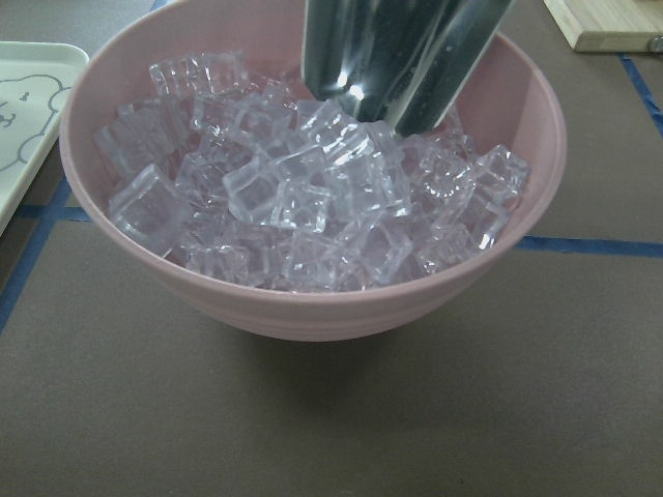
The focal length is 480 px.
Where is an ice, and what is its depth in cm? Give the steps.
Position in the image: (148, 211)
Endpoints: (127, 185), (175, 241)
Span in pixels = sqrt((175 - 127)^2 + (241 - 185)^2) = 74 px
True span: about 2.9 cm
Distance from the camera = focal length * true span / span in pixels = 480 * 2.9 / 74 = 18.8 cm
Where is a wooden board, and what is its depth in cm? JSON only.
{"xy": [595, 25], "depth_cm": 39.3}
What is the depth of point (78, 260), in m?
0.261
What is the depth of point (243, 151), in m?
0.217
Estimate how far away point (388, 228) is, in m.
0.193
